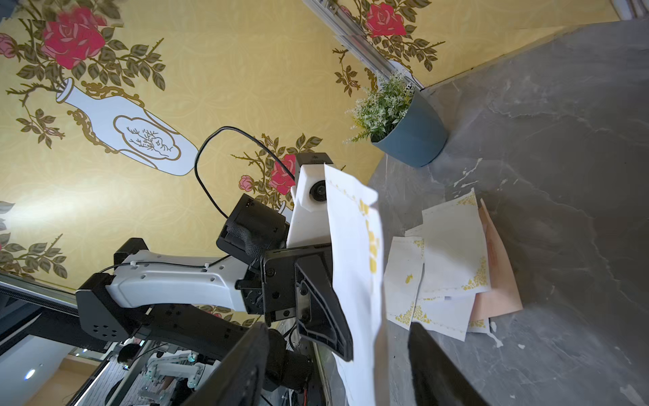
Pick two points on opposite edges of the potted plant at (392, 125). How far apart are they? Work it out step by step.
Actual size ≈ 18.7 cm
Opposite edges: (366, 97), (427, 163)
Size in the image = √((427 − 366)² + (163 − 97)²) = 90 px
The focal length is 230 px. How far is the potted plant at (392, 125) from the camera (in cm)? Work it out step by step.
Depth = focal length × actual size / size in the image = 230 × 18.7 / 90 = 47.8 cm
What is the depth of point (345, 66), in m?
0.705
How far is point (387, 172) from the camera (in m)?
0.676
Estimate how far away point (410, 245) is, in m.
0.438
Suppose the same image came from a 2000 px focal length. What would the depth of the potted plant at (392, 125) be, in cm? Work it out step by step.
Depth = focal length × actual size / size in the image = 2000 × 18.7 / 90 = 415.6 cm
